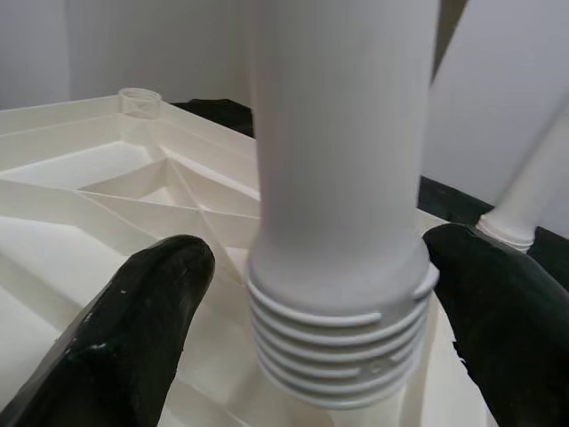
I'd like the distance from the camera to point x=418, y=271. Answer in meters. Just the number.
0.076
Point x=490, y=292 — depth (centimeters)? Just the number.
6.9
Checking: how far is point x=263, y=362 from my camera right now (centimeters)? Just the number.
8.5
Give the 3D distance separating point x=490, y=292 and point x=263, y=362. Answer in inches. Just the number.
2.0
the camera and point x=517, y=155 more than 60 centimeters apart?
no
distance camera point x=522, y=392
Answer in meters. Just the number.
0.063
